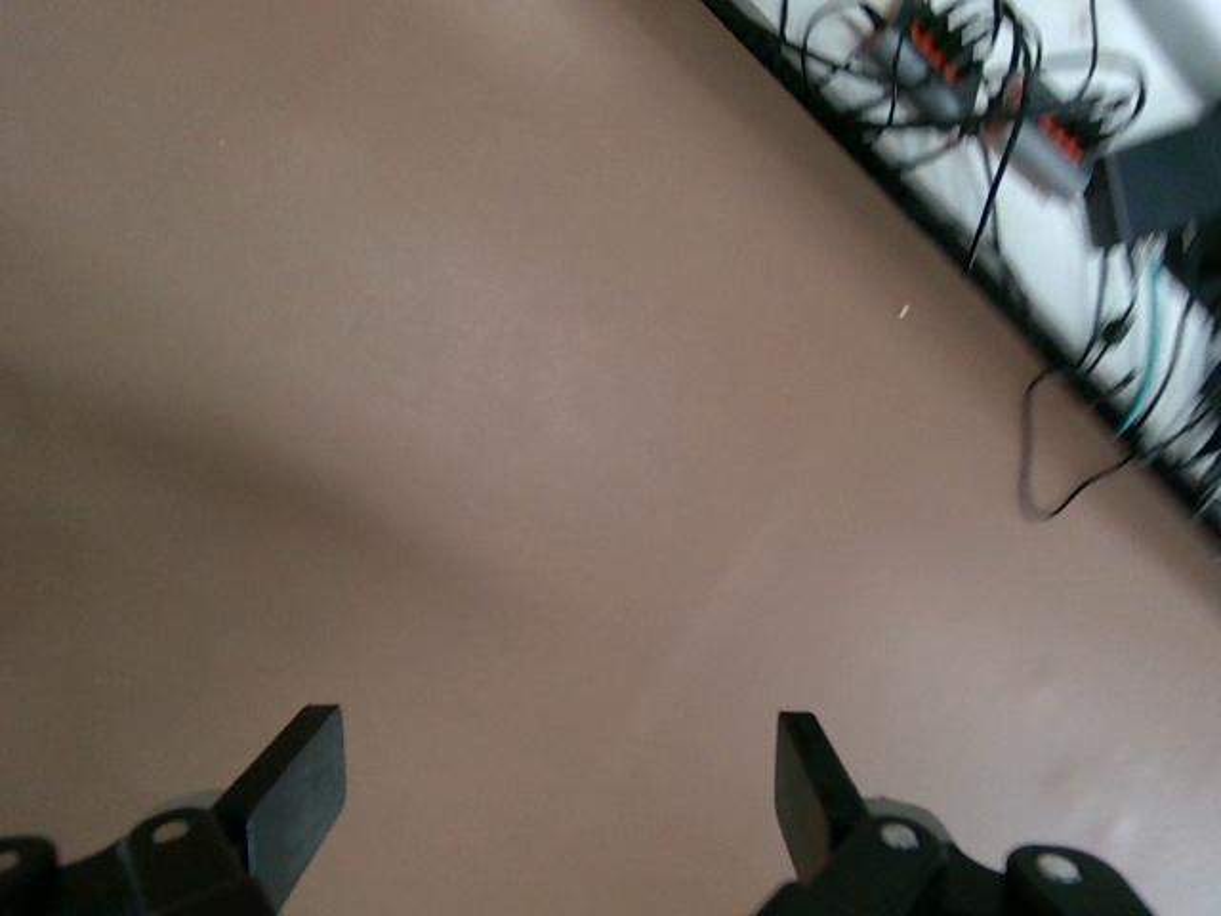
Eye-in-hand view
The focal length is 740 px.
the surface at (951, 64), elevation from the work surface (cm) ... 4.1
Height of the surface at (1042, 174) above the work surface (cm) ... 2.6
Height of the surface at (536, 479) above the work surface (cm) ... 0.0
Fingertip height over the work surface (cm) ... 34.1
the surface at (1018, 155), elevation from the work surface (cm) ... 2.5
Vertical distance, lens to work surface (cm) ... 49.1
